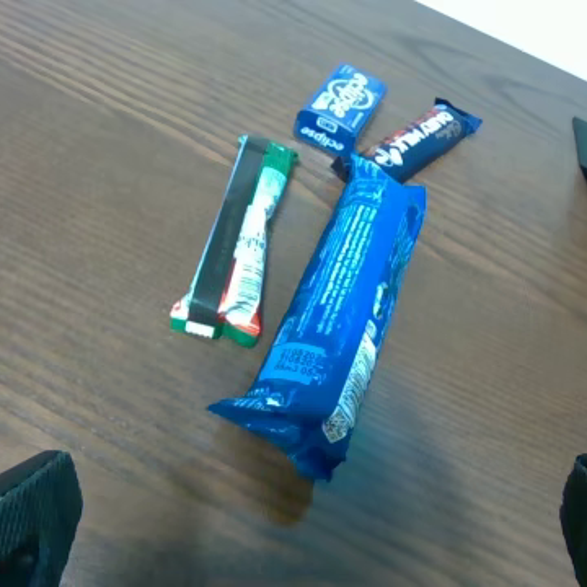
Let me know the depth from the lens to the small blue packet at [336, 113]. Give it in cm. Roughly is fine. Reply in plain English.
It's 33 cm away.
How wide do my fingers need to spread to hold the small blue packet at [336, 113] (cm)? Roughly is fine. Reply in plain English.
Looks like 4 cm.
